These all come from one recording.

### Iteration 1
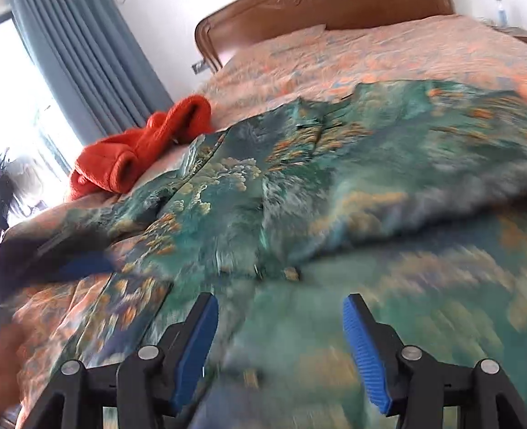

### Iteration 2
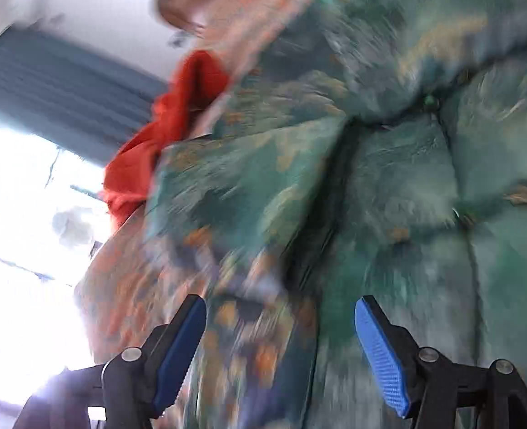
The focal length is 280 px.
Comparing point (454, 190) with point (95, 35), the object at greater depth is point (95, 35).
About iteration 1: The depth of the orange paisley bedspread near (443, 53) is 548 mm.
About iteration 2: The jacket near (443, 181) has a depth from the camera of 120 mm.
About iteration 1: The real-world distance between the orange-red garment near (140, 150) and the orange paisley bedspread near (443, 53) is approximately 925 mm.
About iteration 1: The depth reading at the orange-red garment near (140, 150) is 781 mm.
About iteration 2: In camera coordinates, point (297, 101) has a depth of 263 mm.
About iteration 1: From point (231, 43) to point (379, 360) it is 2230 mm.
